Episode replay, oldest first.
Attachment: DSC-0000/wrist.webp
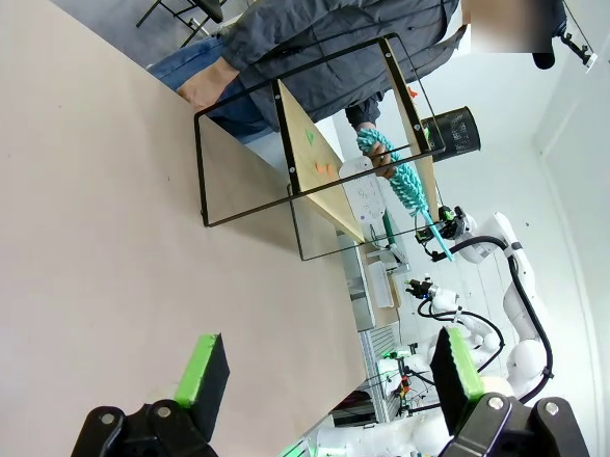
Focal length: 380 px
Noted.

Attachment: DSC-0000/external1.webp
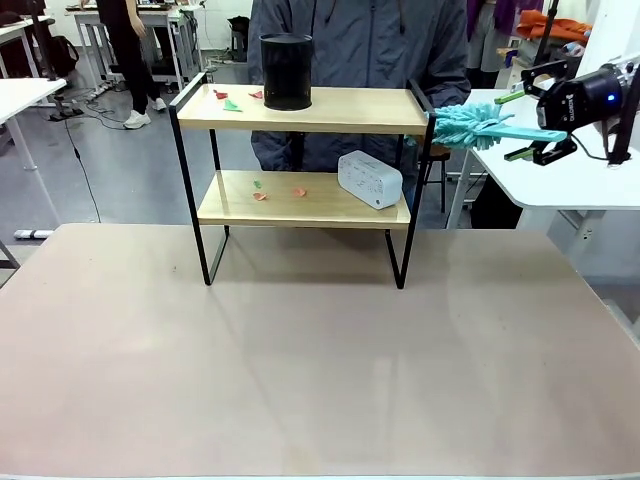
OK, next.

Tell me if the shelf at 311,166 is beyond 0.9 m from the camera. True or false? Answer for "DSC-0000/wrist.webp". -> false
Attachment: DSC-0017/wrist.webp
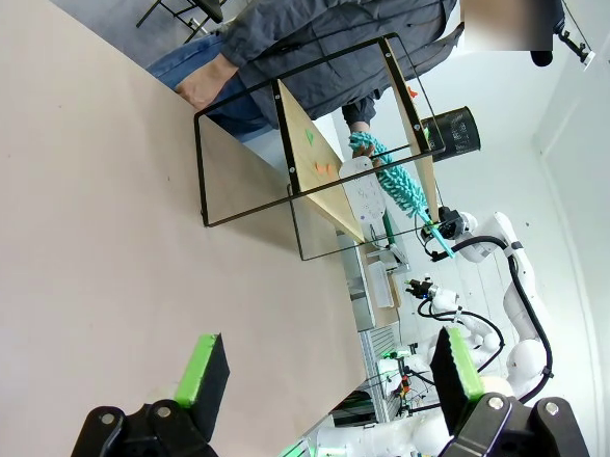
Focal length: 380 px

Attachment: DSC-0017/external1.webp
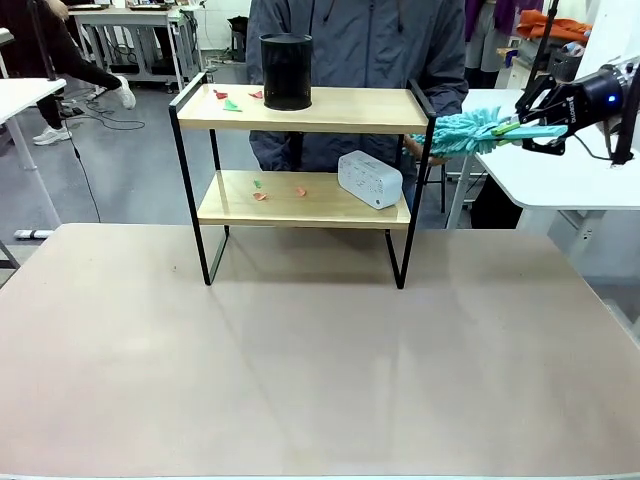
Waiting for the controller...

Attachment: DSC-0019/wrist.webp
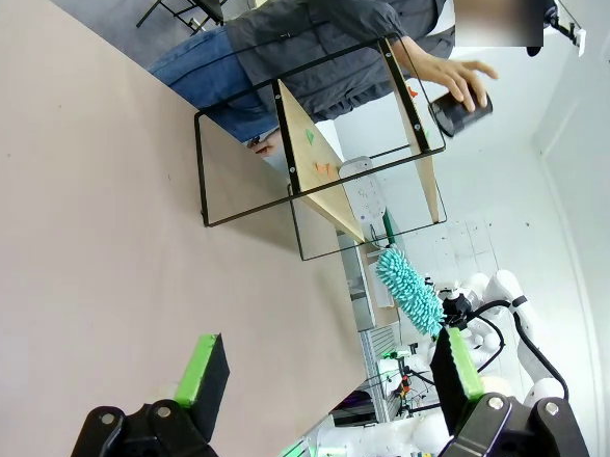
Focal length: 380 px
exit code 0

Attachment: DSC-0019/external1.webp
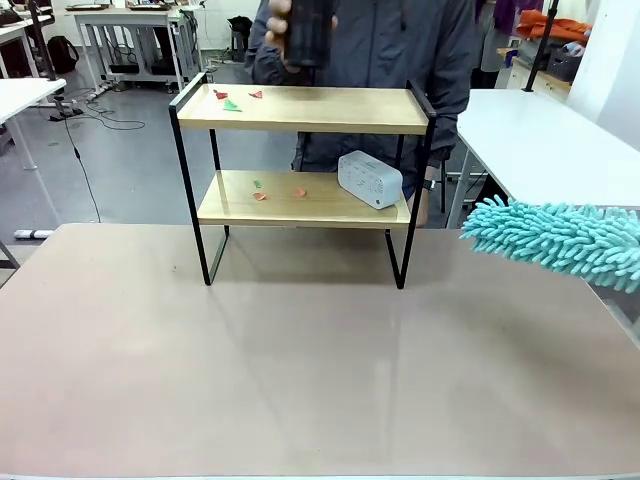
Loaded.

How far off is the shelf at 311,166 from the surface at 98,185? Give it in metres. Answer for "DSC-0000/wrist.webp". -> approximately 0.319 m
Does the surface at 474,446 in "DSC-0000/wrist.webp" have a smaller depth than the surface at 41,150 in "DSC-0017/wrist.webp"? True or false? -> true
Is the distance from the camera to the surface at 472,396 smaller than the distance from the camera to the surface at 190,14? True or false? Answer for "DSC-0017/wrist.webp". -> true
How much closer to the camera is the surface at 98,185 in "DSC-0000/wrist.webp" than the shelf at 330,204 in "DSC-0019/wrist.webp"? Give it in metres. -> 0.269 m
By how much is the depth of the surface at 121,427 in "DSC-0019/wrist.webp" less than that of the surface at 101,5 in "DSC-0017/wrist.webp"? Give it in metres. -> 1.416 m
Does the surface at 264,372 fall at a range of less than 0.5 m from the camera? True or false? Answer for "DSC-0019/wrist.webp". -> false
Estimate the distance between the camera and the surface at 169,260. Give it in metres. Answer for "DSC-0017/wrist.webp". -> approximately 0.456 m
